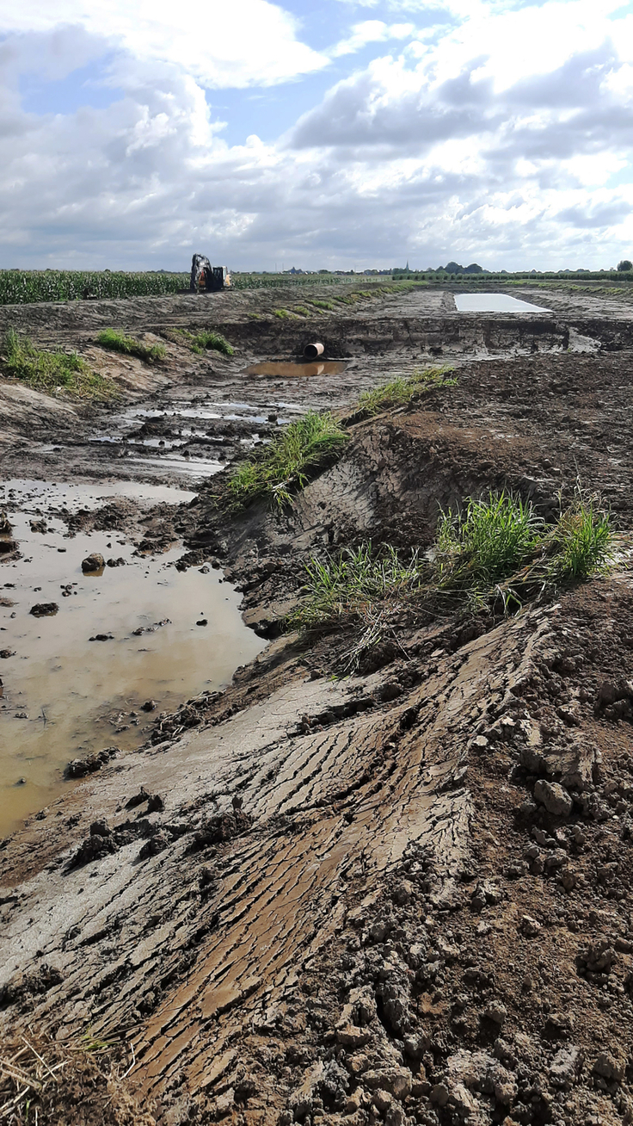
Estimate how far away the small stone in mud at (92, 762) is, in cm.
434.0
